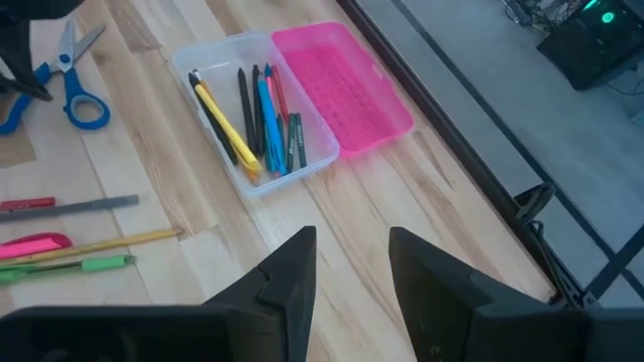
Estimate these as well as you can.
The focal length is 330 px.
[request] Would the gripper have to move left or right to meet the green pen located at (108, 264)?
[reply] left
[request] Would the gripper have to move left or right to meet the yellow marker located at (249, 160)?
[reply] left
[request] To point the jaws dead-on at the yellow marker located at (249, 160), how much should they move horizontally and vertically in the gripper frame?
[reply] 97 mm to the left; 54 mm down
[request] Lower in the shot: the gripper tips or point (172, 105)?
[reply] the gripper tips
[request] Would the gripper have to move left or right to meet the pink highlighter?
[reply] left
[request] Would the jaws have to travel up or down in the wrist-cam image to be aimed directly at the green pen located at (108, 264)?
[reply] down
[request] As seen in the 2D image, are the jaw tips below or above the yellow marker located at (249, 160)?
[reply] below
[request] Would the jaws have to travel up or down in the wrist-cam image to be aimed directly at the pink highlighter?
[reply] down
